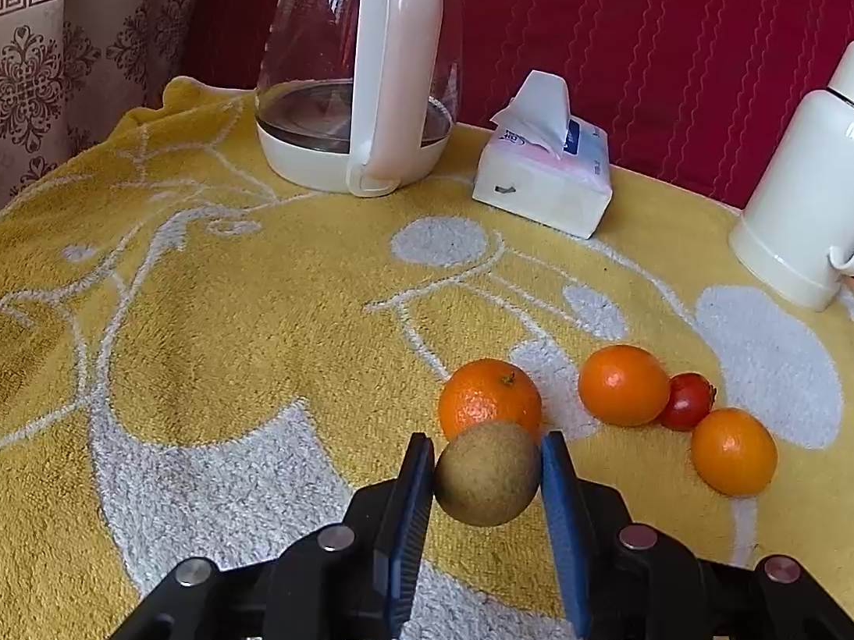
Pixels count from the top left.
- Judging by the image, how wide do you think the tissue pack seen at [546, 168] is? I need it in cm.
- Around 8.6 cm
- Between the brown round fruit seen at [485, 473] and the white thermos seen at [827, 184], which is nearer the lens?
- The brown round fruit
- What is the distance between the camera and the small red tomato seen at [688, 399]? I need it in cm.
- Around 21.1 cm
